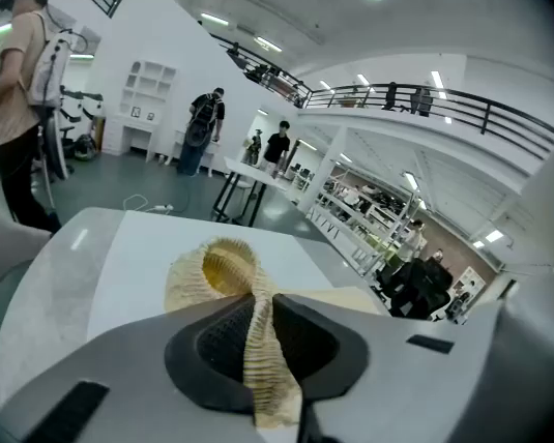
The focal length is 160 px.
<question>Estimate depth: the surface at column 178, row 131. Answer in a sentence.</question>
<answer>From the viewpoint of this photo, the surface at column 178, row 131 is 2.41 meters away.</answer>
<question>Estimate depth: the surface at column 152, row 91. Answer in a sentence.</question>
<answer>From the viewpoint of this photo, the surface at column 152, row 91 is 1.91 meters away.</answer>
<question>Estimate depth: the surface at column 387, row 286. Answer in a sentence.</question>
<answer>From the viewpoint of this photo, the surface at column 387, row 286 is 2.29 meters away.</answer>
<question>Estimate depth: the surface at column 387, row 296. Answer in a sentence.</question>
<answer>From the viewpoint of this photo, the surface at column 387, row 296 is 2.30 meters away.</answer>
